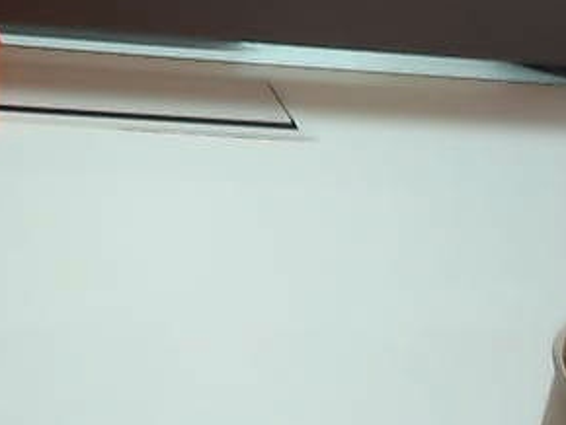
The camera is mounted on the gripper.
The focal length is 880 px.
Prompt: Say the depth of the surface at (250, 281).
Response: Approximately 17.7 inches.

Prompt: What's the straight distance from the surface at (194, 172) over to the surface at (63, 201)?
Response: Approximately 3.7 inches.

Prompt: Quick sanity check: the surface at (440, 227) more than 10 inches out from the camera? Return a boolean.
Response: True

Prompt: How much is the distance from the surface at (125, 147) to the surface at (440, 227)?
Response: Approximately 7.9 inches.

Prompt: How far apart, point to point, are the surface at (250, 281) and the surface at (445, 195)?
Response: Approximately 7.3 inches.

